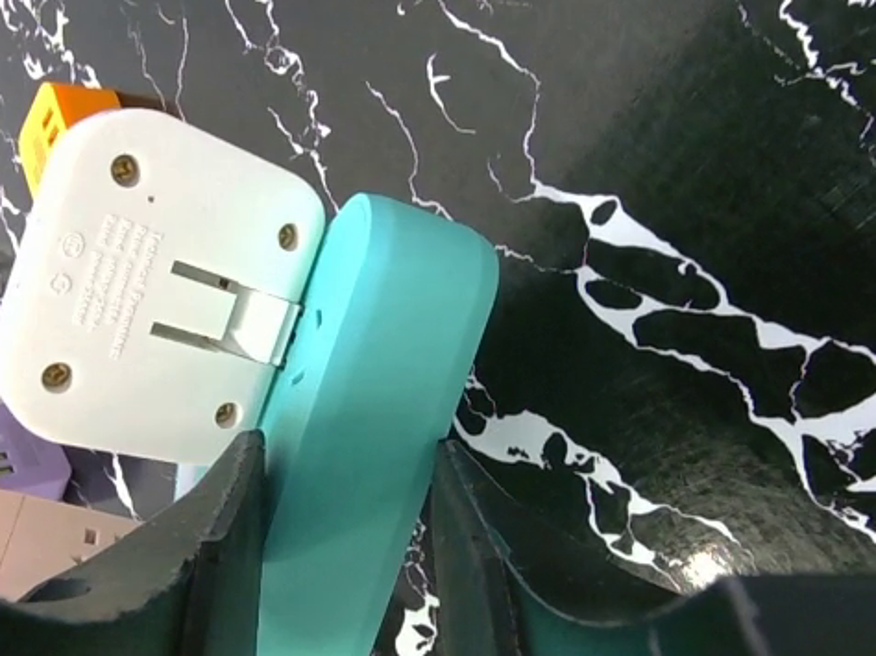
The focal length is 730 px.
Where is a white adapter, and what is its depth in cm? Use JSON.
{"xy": [150, 309], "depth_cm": 14.0}
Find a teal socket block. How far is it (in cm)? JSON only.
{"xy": [366, 390], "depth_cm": 13.2}
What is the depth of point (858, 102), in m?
0.136
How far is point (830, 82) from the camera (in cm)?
13.9
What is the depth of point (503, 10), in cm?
18.8
